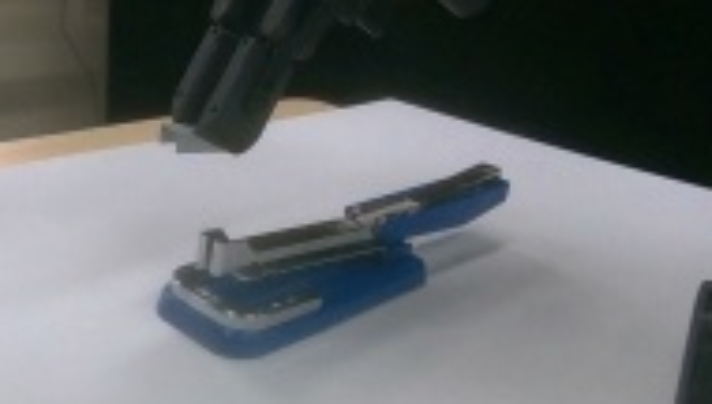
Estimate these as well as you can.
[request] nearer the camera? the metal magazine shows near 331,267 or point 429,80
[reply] The metal magazine shows near 331,267
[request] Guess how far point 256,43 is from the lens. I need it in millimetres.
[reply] Approx. 295mm
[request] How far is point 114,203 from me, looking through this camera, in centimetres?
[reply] Approx. 43.0cm
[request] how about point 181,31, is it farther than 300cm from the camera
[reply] Nope
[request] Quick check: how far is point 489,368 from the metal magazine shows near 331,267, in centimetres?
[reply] Approx. 8.0cm
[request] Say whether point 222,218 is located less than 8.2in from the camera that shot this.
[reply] Nope
